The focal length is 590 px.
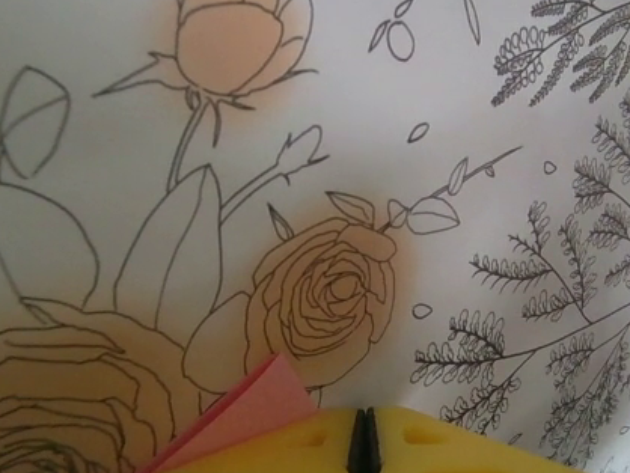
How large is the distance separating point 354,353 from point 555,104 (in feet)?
0.189

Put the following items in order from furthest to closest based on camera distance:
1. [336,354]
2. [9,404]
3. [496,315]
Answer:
[496,315] → [336,354] → [9,404]

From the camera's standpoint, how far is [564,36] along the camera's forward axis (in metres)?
0.099

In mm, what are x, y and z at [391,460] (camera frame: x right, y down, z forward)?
(9, 27, 71)

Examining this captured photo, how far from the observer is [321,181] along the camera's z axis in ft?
0.256

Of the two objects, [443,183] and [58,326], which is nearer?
[58,326]

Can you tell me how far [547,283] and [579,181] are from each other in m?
0.022

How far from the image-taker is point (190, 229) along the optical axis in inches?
2.72

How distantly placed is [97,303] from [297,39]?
3.8 centimetres

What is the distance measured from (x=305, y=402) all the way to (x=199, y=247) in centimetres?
3.1

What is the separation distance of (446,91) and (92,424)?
2.55 inches

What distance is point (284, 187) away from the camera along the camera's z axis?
75mm

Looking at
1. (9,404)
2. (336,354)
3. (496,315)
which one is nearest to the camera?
(9,404)

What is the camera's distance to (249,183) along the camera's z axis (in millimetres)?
72

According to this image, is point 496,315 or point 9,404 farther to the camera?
point 496,315

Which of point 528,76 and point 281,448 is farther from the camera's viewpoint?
point 528,76

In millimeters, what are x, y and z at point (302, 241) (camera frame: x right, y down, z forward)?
(-2, 1, 79)

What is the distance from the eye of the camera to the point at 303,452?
0.075 metres

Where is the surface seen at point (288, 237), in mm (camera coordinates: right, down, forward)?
(-3, 0, 77)

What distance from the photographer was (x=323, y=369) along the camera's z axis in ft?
0.288

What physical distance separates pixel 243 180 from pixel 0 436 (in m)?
0.037

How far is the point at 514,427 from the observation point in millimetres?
126

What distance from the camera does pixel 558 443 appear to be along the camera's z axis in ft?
0.461
